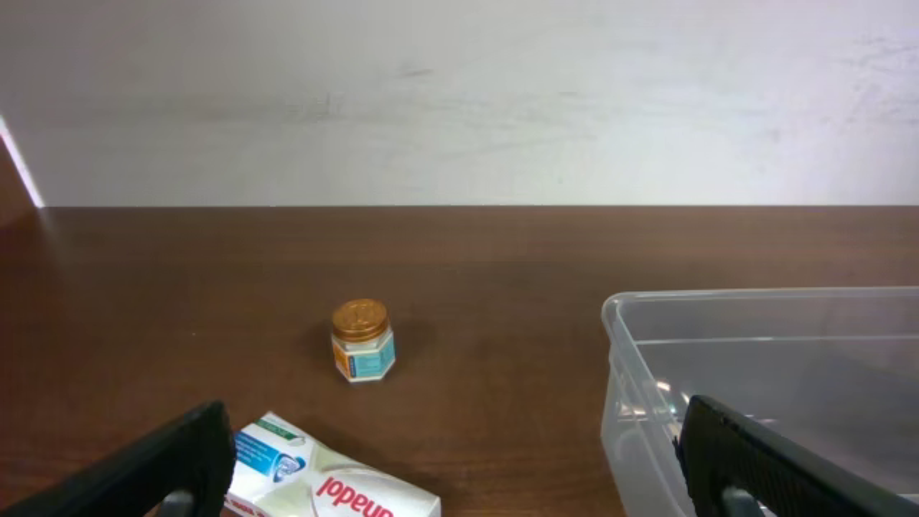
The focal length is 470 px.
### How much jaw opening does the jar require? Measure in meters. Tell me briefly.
The jar: about 0.042 m.

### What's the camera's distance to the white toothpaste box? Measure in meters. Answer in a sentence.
The camera is 0.238 m from the white toothpaste box.

